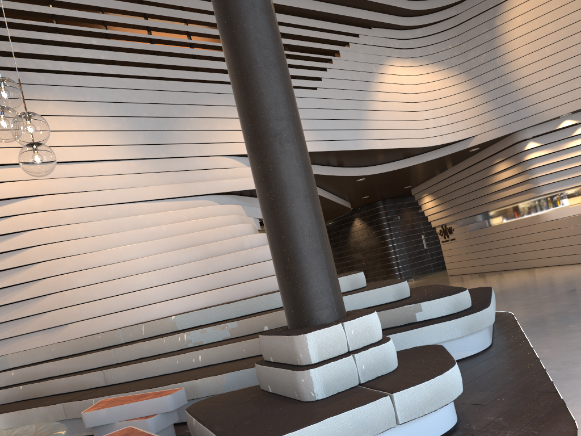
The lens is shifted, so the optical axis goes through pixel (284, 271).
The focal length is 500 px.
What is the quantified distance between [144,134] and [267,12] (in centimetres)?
368

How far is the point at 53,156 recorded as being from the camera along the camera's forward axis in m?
2.45

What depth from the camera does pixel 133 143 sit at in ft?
20.4

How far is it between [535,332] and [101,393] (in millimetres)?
4070

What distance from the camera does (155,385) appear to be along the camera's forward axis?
4.41 metres

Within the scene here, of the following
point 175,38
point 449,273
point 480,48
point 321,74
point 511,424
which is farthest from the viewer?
point 449,273

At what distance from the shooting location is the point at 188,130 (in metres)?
6.73

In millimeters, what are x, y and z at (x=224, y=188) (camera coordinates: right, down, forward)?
(-819, -1133, 6799)

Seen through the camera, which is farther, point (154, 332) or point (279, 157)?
point (154, 332)

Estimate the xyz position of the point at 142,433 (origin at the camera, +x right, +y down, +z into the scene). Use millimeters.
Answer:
(-799, 903, 2803)

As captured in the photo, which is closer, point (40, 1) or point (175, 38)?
point (40, 1)

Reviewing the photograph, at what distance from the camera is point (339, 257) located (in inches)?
687

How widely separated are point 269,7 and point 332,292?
5.84ft

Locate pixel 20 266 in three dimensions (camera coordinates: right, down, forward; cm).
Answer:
(-289, -6, 547)

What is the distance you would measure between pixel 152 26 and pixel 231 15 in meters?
4.31

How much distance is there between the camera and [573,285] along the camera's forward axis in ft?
22.7

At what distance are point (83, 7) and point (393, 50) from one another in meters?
5.83

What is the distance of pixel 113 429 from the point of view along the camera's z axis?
386cm

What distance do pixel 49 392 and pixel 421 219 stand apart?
12048 mm

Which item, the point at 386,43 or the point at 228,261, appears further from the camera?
the point at 386,43

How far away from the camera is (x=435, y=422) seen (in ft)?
8.74

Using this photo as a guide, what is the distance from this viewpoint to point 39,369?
5.40 meters

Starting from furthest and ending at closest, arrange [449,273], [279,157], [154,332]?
[449,273] > [154,332] > [279,157]
